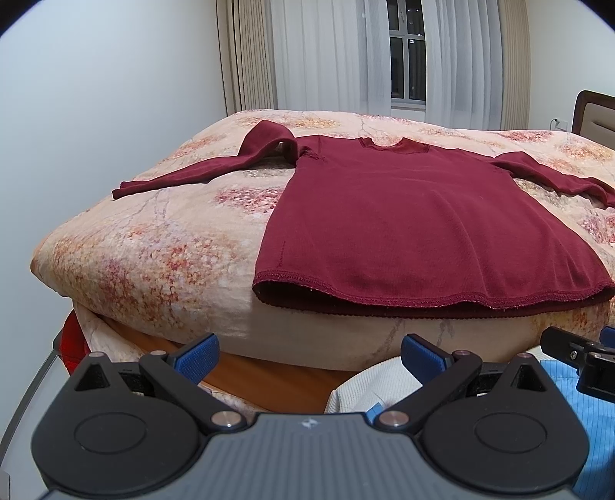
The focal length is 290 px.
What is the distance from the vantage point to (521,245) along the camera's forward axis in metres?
0.238

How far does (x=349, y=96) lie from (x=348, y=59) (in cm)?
40.0

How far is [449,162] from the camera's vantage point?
49.0 centimetres

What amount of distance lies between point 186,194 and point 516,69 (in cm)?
335.2

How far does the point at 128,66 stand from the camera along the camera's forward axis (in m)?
1.156

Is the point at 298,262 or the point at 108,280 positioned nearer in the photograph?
the point at 298,262

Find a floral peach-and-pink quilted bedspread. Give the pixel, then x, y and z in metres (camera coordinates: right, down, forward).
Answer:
(153,246), at (-0.161, -0.021, 0.262)

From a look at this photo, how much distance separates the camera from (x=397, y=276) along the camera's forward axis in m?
0.225

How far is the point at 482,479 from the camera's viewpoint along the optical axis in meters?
0.035

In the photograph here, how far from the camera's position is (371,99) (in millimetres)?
2406

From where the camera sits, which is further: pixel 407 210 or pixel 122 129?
pixel 122 129

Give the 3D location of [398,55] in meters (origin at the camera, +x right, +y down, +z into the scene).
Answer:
(1.041, -2.518, 2.622)

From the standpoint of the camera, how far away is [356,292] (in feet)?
0.710

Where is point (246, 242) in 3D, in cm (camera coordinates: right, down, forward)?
(-5.8, -2.2, 25.7)

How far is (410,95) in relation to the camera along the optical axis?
113.11 inches

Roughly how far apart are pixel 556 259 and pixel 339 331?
0.767 ft

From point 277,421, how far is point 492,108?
130.66 inches

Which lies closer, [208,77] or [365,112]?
[208,77]
